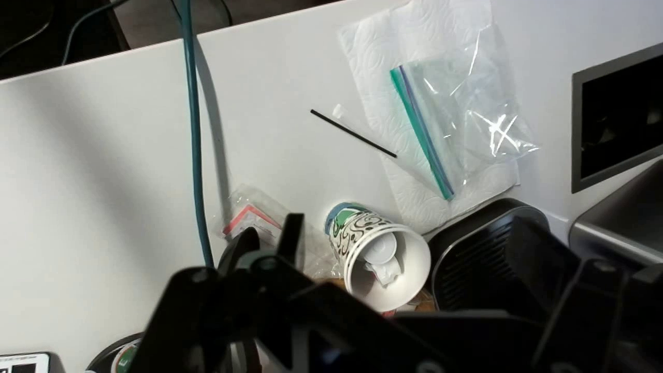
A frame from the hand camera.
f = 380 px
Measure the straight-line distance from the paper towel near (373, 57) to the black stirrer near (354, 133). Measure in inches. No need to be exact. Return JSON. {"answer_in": 3}
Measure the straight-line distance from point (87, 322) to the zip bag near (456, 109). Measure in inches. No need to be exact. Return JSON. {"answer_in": 19}
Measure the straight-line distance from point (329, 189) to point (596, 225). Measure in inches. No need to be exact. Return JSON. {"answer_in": 17}
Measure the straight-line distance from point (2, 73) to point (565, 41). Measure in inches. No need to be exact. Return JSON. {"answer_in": 50}
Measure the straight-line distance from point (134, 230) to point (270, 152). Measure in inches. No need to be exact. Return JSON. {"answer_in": 6}
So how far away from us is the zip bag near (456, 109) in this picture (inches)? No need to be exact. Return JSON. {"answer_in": 18}
